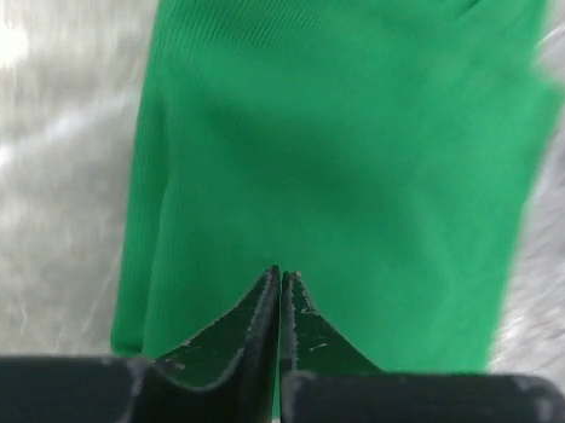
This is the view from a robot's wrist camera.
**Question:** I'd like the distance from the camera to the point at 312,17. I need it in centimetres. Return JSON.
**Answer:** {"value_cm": 17.6}

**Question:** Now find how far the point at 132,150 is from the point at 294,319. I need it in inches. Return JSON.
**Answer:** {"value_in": 3.7}

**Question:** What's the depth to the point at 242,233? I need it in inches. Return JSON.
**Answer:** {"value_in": 7.0}

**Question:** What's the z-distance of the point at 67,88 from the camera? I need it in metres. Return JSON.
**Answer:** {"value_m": 0.152}

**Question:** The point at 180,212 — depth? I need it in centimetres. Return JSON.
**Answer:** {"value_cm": 16.6}

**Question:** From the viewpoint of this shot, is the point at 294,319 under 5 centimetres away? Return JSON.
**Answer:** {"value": false}

